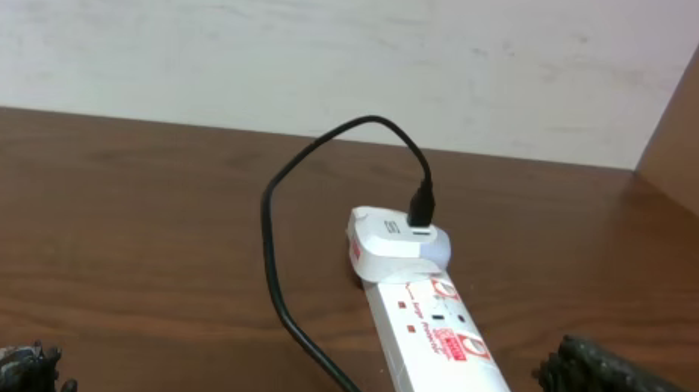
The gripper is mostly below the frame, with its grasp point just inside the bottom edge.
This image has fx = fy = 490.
**Question:** How far apart are the jaw tips and the white adapter located at 453,391?
**Answer:** Distance from the fingertips to the white adapter located at 453,391: 20.9cm.

